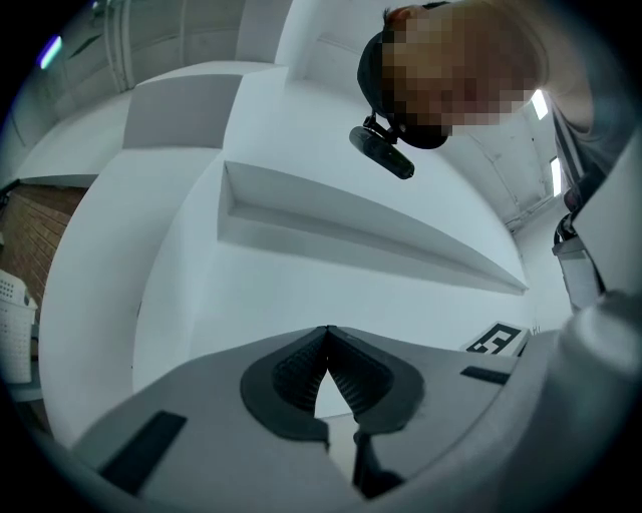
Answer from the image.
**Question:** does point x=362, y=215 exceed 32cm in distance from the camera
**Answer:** Yep

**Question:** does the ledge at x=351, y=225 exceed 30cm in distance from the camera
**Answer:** Yep

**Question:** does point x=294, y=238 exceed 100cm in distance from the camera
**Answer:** Nope

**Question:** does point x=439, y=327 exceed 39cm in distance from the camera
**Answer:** Yep

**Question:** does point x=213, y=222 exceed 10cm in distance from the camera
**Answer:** Yep

